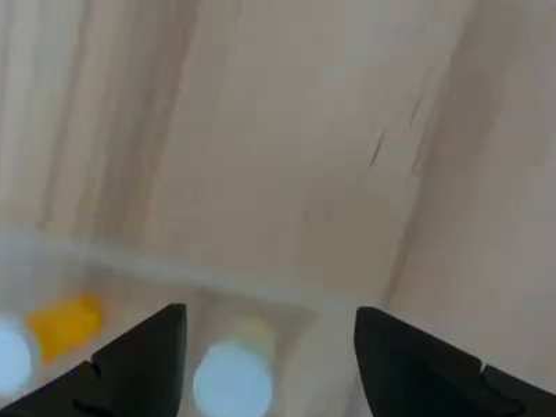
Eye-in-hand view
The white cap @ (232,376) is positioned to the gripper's left.
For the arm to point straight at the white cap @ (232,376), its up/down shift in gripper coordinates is 2.9 cm down.
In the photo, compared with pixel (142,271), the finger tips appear lower.
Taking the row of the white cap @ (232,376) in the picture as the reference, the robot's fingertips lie above it.
